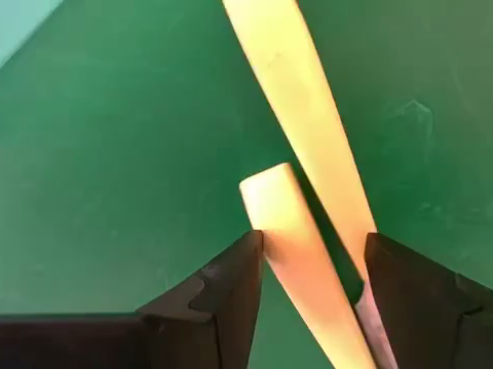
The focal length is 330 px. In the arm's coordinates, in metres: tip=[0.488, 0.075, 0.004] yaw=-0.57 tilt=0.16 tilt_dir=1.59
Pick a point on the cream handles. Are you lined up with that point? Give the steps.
Cream handles: pixel (288, 236)
Spot straight below the gripper: (316, 245)
Offset right in the image ≈ -0.008 m
Offset up in the image ≈ 0.008 m
Image right, in the arm's axes = (cos(yaw), sin(yaw)) = (cos(-0.57), sin(-0.57)) = (0.842, -0.540)
Image up, in the arm's axes = (-sin(yaw), cos(yaw)) = (0.540, 0.842)
Move = offset right × image right + offset up × image up = -0.008 × (0.842, -0.540) + 0.008 × (0.540, 0.842) = (-0.002, 0.011) m
Goal = tip + move = (0.488, 0.075) + (-0.002, 0.011) = (0.486, 0.086) m
Distance to move = √((-0.002)² + 0.011²) = 0.011 m
Lined up (within 0.02 m)? 0.011 < 0.02, so yes
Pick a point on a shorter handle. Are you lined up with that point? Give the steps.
Shorter handle: pixel (266, 221)
Spot straight below the gripper: (316, 245)
Offset right in the image ≈ -0.015 m
Offset up in the image ≈ 0.012 m
Image right, in the arm's axes = (cos(yaw), sin(yaw)) = (cos(-0.57), sin(-0.57)) = (0.842, -0.540)
Image up, in the arm's axes = (-sin(yaw), cos(yaw)) = (0.540, 0.842)
Move = offset right × image right + offset up × image up = -0.015 × (0.842, -0.540) + 0.012 × (0.540, 0.842) = (-0.006, 0.018) m
Goal = tip + move = (0.488, 0.075) + (-0.006, 0.018) = (0.482, 0.093) m
Distance to move = √((-0.006)² + 0.018²) = 0.019 m
Lined up (within 0.02 m)? 0.019 < 0.02, so yes
